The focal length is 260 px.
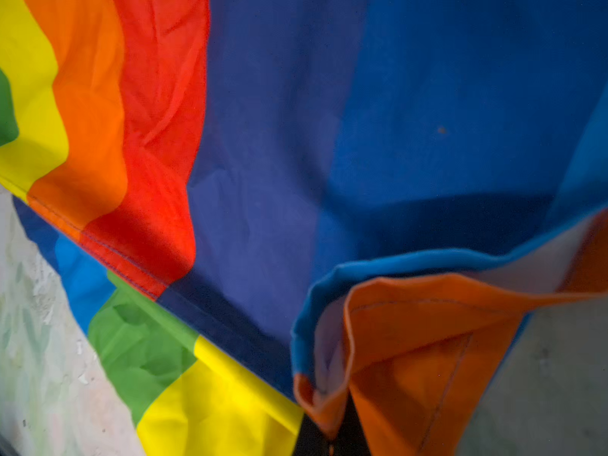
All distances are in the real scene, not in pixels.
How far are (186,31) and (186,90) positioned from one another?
0.025m

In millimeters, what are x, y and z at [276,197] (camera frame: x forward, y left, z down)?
(109, 11, -11)

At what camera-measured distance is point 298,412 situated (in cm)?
11.1

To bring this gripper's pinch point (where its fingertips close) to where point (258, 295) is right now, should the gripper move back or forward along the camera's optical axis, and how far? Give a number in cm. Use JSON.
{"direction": "forward", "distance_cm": 2.7}

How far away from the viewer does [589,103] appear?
0.199 feet

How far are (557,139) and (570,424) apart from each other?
0.077m

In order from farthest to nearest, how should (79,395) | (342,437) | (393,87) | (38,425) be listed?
(38,425)
(79,395)
(393,87)
(342,437)

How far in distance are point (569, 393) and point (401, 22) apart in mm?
117

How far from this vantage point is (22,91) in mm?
203

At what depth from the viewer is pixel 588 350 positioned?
0.213 ft

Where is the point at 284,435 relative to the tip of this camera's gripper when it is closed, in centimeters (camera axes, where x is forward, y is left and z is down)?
(2.5, 1.7, 3.6)

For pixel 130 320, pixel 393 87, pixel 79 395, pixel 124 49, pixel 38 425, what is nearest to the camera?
pixel 393 87

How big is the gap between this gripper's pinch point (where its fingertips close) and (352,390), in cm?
1.1

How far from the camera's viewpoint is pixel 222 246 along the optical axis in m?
0.129

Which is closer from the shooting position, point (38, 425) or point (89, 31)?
point (89, 31)

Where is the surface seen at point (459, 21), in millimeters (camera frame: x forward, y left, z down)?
(73, -46, -56)

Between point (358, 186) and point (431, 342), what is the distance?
5.6 cm

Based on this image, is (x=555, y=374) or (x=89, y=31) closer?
(x=555, y=374)

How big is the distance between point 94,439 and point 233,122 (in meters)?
0.273

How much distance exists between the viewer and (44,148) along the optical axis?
8.03 inches

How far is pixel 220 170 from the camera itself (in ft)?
0.416

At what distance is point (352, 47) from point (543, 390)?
12.0 cm

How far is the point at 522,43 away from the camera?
6.6 cm

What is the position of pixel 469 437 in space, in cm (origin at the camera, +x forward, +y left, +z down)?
(8.0, -5.6, 6.7)

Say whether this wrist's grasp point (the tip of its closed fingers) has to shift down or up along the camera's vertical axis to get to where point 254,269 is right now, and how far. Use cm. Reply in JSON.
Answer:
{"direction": "up", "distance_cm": 3.6}

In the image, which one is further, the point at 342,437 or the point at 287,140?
the point at 287,140

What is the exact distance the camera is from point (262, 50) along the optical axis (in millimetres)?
110
